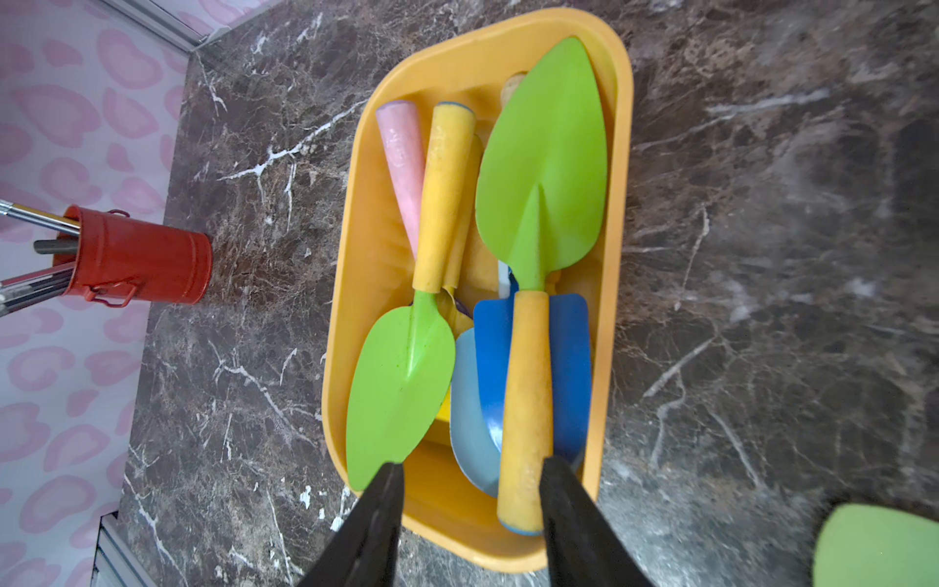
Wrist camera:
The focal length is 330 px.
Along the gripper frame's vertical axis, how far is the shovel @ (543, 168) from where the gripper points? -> Up: 6.7 centimeters
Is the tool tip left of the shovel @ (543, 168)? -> Yep
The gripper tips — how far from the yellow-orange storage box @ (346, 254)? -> 15.8 centimeters
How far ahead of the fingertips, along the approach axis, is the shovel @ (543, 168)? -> 11.0 centimeters
